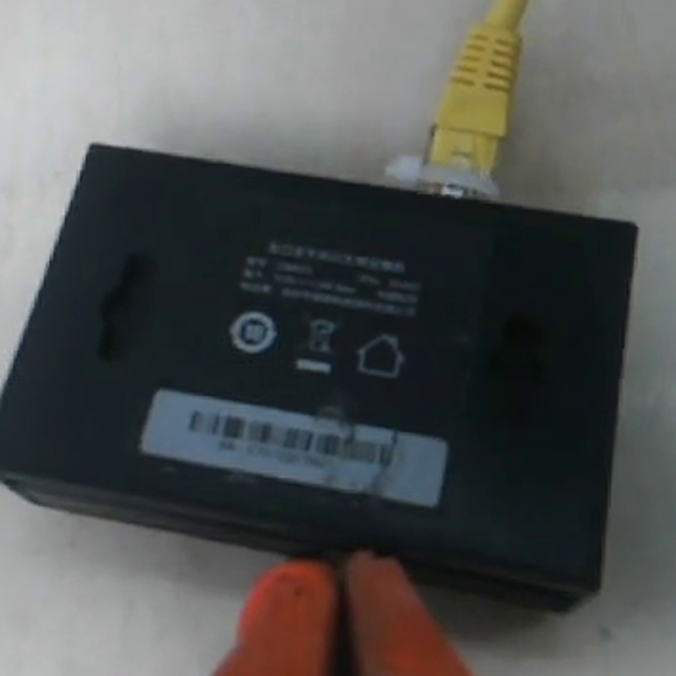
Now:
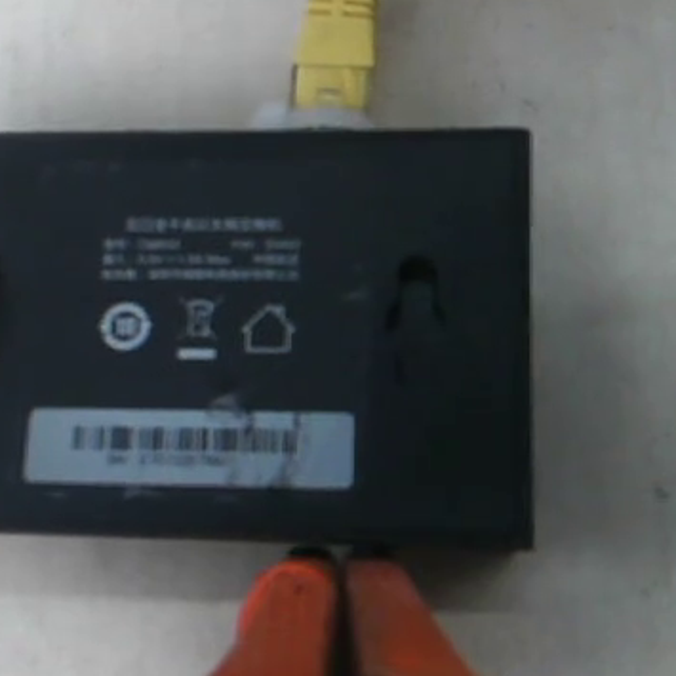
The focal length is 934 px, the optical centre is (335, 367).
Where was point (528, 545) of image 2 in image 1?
moved
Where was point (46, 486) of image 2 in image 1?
moved
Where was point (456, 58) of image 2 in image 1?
hidden
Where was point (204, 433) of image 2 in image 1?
moved
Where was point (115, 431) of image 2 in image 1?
moved
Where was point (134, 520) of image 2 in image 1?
moved
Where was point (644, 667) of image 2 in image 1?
out of view
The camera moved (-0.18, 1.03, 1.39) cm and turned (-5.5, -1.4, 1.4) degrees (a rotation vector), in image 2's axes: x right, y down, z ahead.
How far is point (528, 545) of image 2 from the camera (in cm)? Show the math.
Same point in image 1: it moved, so can't triangulate
Depth ≈ 10.1 cm
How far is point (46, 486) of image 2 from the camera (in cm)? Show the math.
Same point in image 1: it moved, so can't triangulate
Depth ≈ 10.5 cm
